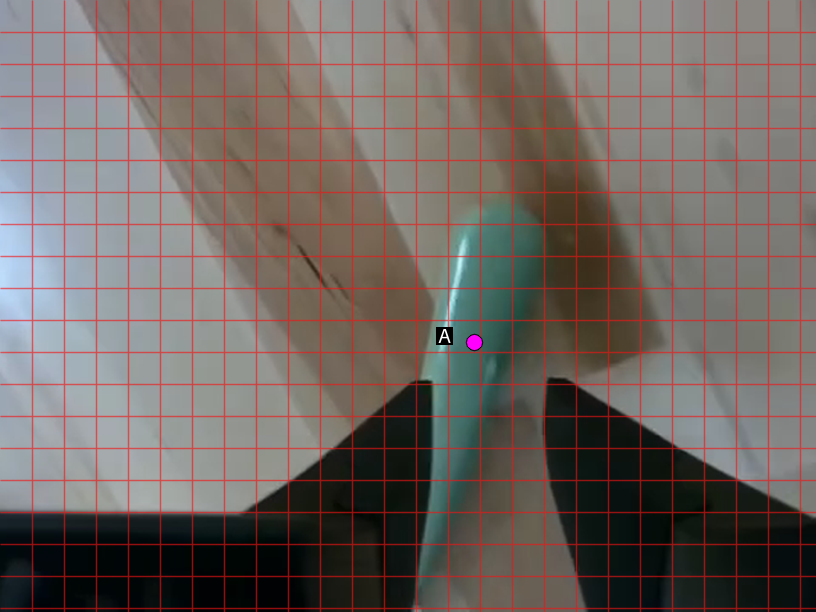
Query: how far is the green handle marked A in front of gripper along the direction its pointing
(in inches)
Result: About 0.4 in.
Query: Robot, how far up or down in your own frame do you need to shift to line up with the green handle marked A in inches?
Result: 0.4 in up relative to the gripper axis.
